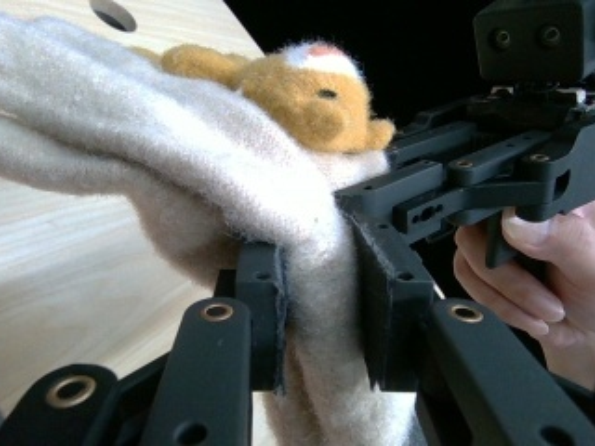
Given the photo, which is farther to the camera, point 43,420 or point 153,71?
point 153,71

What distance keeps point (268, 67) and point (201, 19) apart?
1.641 ft

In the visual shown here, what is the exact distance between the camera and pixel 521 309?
0.21 metres

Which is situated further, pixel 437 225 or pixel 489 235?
pixel 489 235

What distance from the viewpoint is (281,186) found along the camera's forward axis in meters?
0.09

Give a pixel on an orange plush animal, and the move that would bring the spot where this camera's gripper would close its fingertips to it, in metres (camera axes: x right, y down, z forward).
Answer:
(296, 88), offset (-0.005, -0.046, 0.001)

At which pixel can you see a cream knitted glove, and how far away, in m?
(166, 158), 0.086 m

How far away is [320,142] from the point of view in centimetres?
11.4

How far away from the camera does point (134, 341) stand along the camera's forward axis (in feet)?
0.84

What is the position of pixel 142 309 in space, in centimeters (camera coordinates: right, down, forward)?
(-10.6, 5.9, 27.0)

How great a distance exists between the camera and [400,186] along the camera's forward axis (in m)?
0.12

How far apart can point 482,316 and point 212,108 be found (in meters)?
0.07

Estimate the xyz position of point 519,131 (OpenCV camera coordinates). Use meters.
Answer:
(0.089, -0.037, 0.164)

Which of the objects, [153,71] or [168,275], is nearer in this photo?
[153,71]

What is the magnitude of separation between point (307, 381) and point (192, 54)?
0.08m

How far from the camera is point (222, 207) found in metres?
0.09

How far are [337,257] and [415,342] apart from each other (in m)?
0.03

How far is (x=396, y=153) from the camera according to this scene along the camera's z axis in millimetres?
159

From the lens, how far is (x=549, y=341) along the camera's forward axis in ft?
0.72
